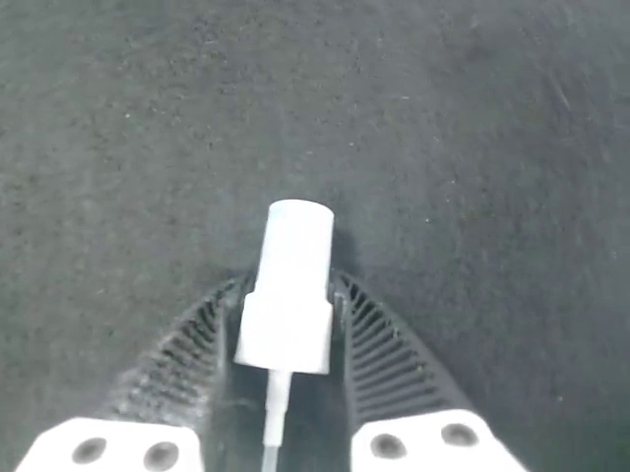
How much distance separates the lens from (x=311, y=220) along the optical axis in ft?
0.37

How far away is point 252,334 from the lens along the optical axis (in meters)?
0.11

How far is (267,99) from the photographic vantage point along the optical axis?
14.2 centimetres

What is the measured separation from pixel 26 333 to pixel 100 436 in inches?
2.60

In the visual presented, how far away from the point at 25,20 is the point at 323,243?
0.394ft

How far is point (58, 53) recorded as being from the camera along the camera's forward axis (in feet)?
0.46

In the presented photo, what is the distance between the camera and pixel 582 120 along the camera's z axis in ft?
0.48

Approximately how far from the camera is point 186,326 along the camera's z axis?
103 millimetres

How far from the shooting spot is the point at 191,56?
14.3cm

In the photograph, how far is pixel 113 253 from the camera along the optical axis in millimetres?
131

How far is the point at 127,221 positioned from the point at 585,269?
0.454 feet

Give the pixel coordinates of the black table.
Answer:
(472, 118)

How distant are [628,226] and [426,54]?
0.272 ft

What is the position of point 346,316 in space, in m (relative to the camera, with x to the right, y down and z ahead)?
(0.009, 0.021, 0.110)

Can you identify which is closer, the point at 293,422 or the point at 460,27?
the point at 293,422

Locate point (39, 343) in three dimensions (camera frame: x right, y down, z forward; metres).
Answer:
(-0.075, 0.032, 0.125)
